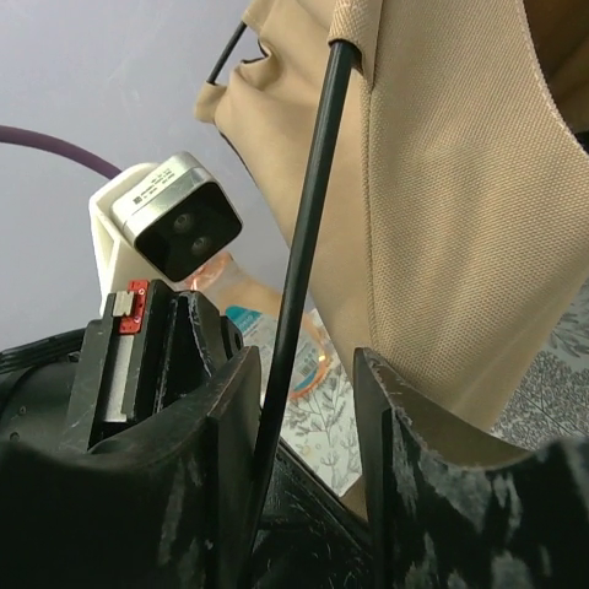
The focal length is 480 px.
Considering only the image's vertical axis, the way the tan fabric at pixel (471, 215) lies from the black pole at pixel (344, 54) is down.
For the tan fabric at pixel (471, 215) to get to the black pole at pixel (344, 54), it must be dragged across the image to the left.
